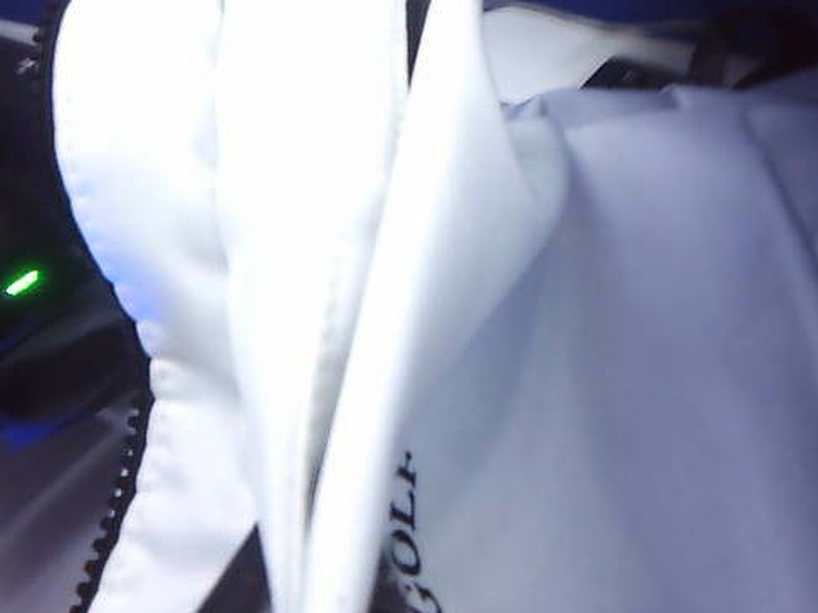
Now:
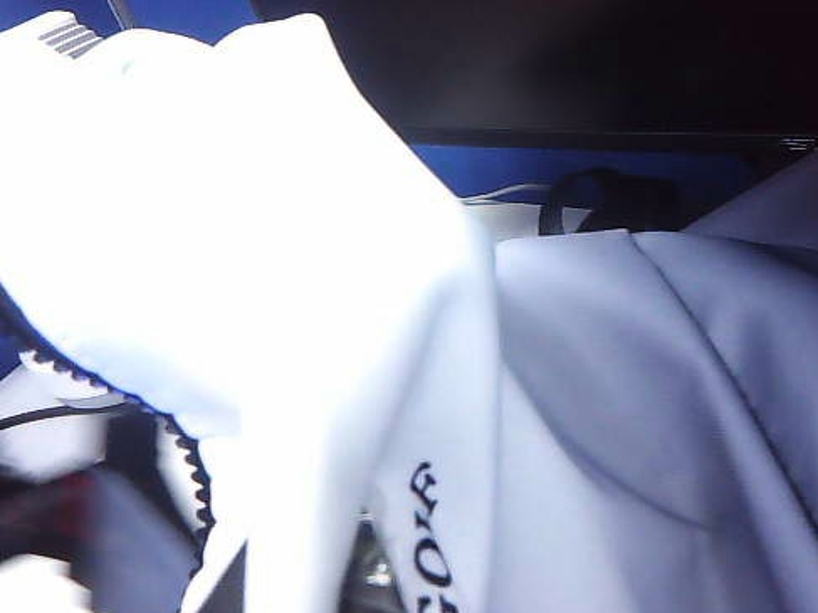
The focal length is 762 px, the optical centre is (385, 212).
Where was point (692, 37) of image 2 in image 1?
out of view
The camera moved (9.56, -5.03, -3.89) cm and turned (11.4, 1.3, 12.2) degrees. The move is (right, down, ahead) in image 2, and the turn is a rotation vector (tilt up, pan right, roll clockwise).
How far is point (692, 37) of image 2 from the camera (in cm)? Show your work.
In image 1: out of view, so can't triangulate
Depth by eye ≈ 33.5 cm
